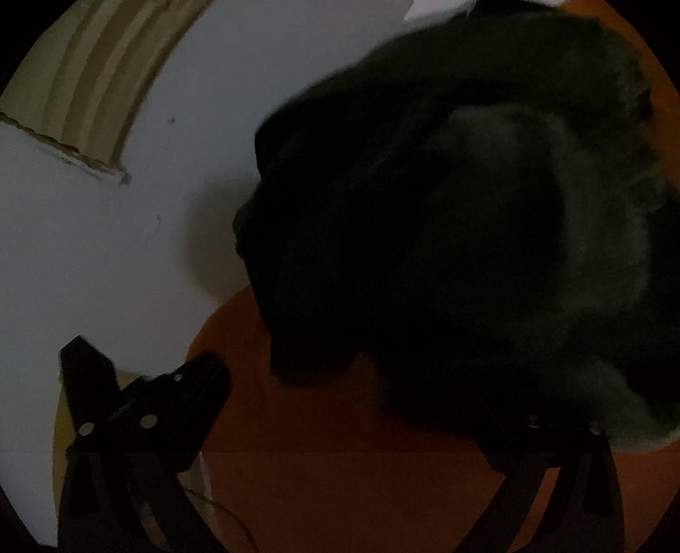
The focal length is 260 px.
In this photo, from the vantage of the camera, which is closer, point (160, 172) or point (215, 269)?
point (160, 172)

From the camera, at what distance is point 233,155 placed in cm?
30.3

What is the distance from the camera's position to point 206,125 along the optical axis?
0.862 feet

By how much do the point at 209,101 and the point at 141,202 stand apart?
0.611 feet

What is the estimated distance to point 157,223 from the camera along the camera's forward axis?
13.26 inches

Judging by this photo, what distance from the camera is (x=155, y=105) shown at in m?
0.217

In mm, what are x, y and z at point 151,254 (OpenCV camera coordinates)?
(-331, -53, 368)

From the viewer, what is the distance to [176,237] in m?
0.362

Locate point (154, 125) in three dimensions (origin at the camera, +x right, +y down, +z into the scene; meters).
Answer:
(-0.250, -0.213, 0.235)

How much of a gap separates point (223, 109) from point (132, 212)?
0.218 metres

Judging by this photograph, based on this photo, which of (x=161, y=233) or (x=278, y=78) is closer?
(x=278, y=78)

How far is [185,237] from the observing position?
367 mm

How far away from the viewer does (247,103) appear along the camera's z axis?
25.6cm

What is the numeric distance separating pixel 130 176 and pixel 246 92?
212 mm

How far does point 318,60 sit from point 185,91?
172 millimetres

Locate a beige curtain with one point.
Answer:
[85,77]

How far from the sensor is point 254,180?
0.335 metres
